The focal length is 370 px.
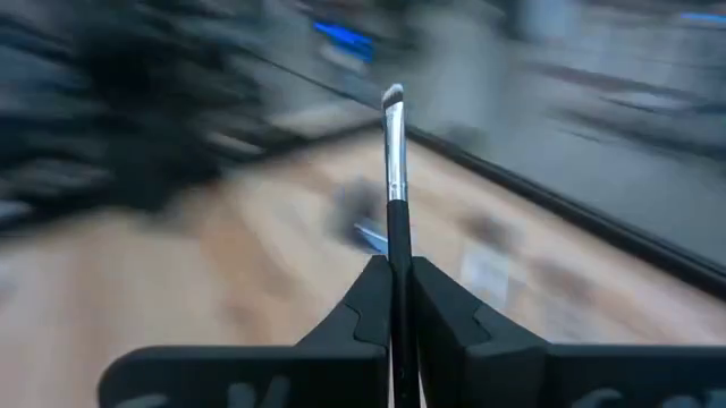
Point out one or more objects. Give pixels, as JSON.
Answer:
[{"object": "slim makeup brush", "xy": [395, 159]}]

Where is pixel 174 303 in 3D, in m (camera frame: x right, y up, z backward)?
(-0.189, -0.097, -0.366)

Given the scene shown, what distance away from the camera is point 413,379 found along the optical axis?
8.7 cm

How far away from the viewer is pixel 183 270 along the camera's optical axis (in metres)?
0.41

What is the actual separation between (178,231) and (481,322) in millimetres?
472

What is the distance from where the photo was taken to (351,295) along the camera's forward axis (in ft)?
0.26

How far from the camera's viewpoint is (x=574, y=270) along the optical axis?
387 mm

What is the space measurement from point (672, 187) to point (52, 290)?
2520 millimetres

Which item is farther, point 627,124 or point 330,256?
point 627,124

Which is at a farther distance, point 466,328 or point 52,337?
point 52,337

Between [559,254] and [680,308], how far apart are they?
0.362 feet

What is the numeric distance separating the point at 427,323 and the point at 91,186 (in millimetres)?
582

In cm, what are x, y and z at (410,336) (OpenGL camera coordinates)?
(1.1, -3.2, -8.9)

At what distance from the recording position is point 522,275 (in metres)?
0.38

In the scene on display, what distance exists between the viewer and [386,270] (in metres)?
0.10

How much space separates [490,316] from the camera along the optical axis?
69 millimetres

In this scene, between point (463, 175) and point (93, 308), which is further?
point (463, 175)

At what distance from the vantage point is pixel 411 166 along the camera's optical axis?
59.3 cm
